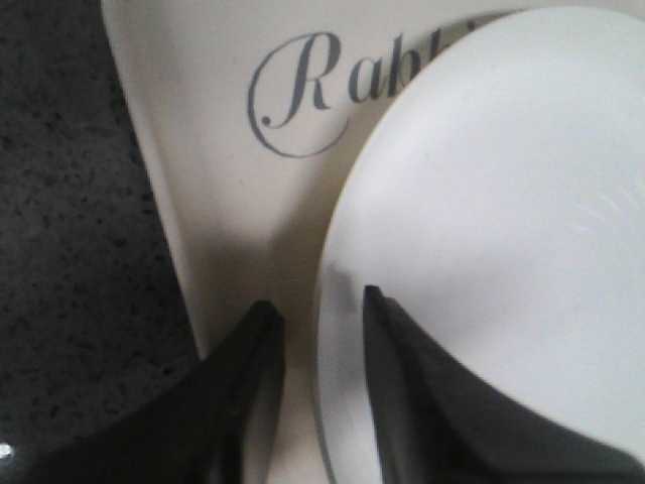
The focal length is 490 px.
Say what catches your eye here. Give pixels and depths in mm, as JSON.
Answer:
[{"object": "plate", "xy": [504, 202], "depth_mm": 157}, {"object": "tray", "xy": [203, 151], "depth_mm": 124}]

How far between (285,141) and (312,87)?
17mm

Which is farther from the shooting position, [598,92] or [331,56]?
[598,92]

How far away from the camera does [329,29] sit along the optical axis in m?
0.135

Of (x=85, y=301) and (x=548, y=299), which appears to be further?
(x=548, y=299)

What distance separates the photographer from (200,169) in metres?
0.123

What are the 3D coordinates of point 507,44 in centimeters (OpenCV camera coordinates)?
(5.2, -4.9, 14.0)

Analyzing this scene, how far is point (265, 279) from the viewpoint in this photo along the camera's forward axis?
0.129 metres

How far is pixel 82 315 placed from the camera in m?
0.115

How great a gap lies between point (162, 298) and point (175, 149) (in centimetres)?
3.6

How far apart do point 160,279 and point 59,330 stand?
0.079 ft

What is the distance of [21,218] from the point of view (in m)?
0.111

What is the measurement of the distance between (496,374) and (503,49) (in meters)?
0.097

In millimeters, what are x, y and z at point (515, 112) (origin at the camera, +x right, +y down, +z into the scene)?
(60, -34, 157)

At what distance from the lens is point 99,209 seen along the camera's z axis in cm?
11.7

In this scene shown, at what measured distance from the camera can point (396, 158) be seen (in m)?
0.138

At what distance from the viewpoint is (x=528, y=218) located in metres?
0.161
